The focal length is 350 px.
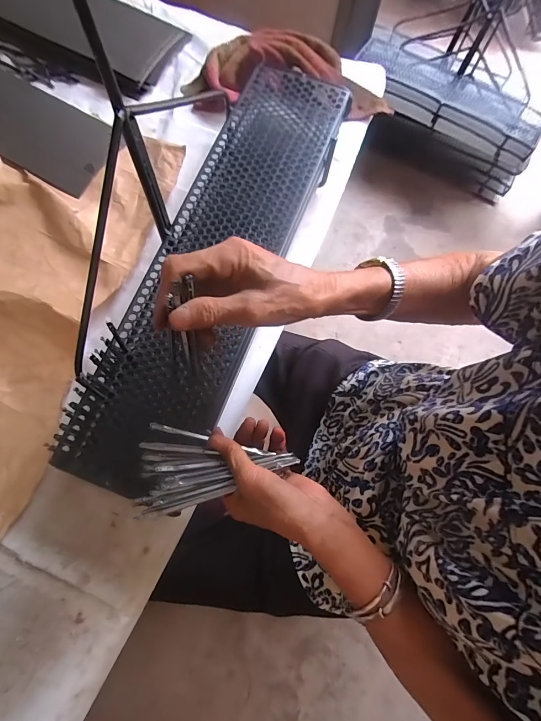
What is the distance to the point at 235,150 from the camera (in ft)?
1.664

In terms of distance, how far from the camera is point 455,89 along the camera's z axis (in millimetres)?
1302

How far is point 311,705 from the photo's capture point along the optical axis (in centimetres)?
83.6

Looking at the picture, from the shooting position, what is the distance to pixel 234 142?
512 millimetres

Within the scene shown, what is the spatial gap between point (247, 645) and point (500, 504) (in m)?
0.943

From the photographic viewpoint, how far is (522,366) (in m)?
0.256

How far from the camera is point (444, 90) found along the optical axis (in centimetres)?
130.9

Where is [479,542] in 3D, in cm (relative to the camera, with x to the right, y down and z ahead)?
(14.2, 12.7, 24.0)

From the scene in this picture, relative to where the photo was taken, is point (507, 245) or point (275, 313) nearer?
point (275, 313)

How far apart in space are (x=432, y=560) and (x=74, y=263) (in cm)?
56.2

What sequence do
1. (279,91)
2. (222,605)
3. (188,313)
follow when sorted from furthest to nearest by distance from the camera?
(279,91) > (222,605) > (188,313)

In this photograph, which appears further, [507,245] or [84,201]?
[507,245]

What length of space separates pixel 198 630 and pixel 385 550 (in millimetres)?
769

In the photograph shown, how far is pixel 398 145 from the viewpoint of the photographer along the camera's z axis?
1365 millimetres

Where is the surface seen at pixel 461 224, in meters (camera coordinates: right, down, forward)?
(0.739, -0.520, 1.500)

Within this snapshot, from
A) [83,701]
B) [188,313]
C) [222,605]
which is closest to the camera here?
[188,313]

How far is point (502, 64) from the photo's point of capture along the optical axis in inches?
55.59

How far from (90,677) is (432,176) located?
5.521ft

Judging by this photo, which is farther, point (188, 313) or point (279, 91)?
point (279, 91)

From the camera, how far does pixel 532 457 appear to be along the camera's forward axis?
0.716 feet

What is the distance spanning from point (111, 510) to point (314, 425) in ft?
1.027

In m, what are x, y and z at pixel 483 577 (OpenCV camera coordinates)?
(0.140, 0.145, 0.229)
